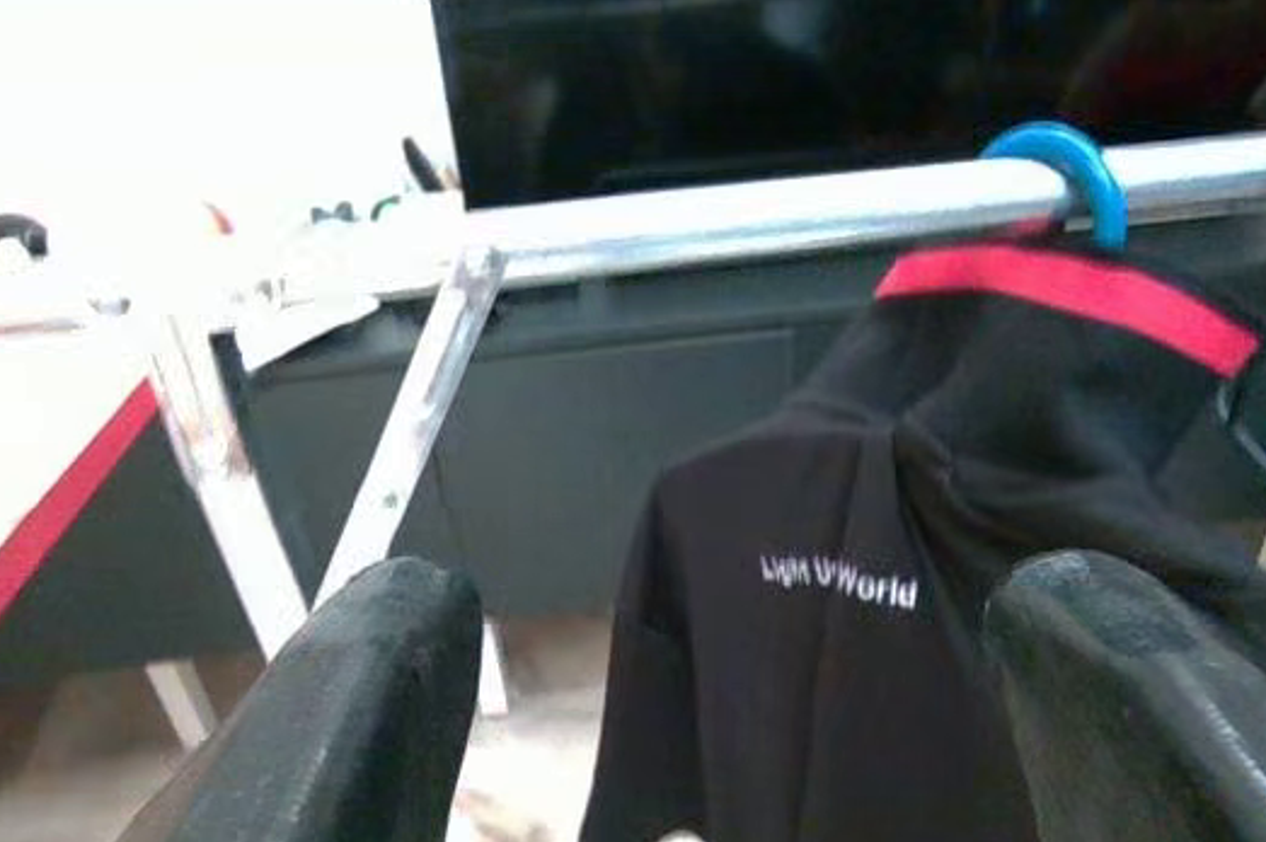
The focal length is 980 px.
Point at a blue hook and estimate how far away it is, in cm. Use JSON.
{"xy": [1059, 146], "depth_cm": 27.6}
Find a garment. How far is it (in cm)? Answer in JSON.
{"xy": [804, 714], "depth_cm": 46.3}
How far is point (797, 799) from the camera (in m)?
0.496
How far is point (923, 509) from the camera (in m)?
0.353
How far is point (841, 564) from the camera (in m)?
0.398
